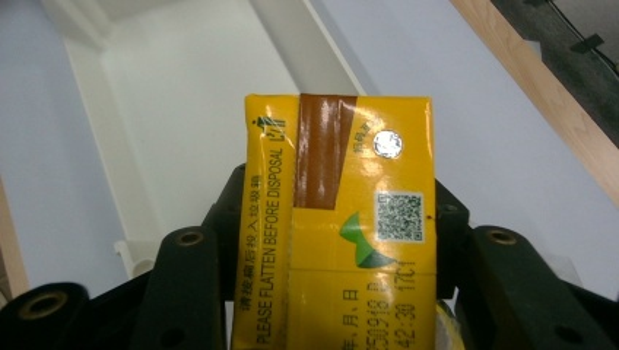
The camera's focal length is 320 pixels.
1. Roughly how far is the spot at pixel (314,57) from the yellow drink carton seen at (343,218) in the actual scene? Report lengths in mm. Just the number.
233
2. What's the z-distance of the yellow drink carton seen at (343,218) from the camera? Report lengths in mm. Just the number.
74
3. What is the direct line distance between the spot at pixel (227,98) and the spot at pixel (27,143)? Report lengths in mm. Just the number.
189
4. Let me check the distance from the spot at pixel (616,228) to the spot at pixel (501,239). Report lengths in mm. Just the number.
331
